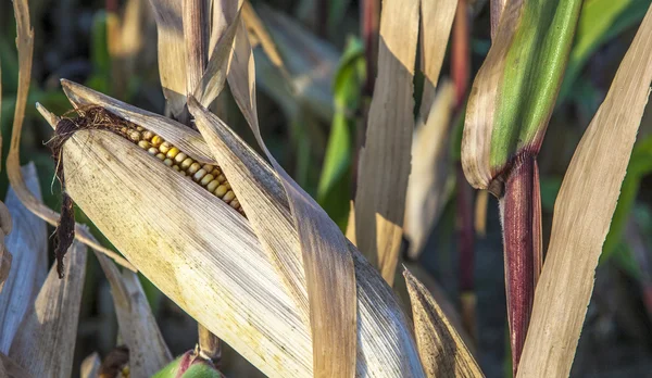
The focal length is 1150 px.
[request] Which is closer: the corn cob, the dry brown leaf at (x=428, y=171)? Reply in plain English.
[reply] Looks like the corn cob.
